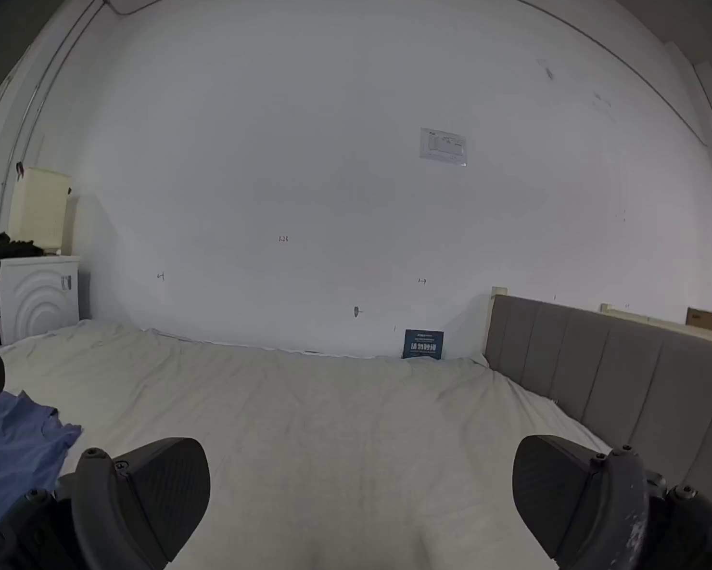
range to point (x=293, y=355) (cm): 101.6
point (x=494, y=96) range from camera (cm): 111.1
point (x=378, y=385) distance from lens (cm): 77.5
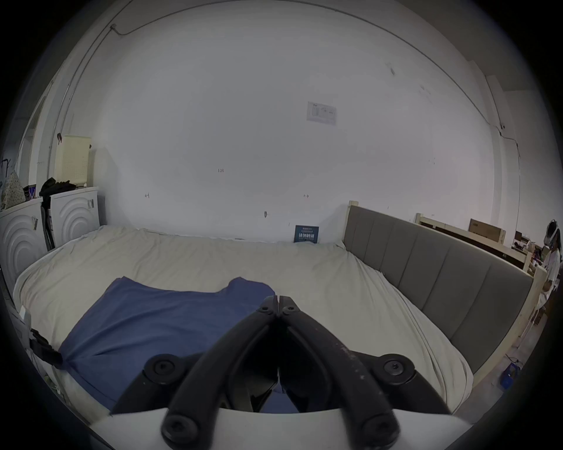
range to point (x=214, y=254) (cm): 81.1
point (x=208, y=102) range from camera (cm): 91.3
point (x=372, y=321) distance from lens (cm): 41.3
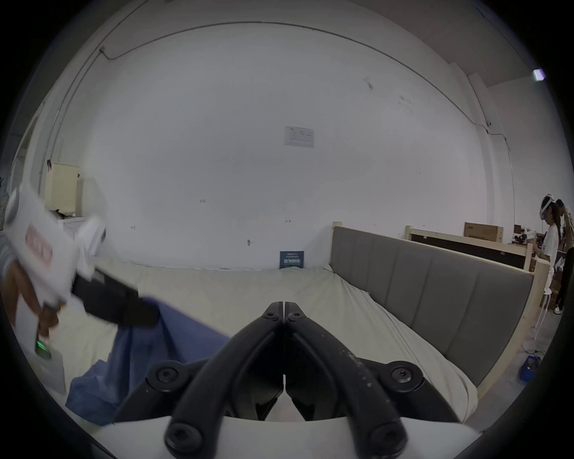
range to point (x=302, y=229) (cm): 120.9
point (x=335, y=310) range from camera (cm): 59.0
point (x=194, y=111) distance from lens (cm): 96.7
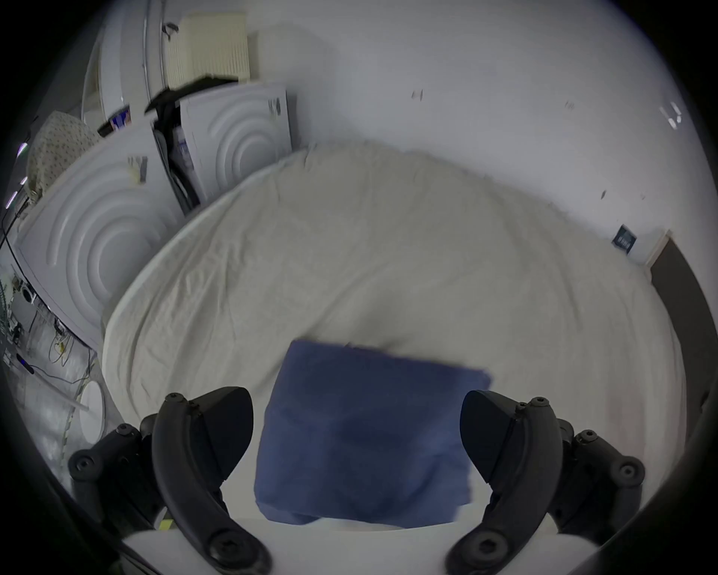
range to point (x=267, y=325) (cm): 26.8
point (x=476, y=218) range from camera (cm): 43.4
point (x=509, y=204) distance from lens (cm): 50.6
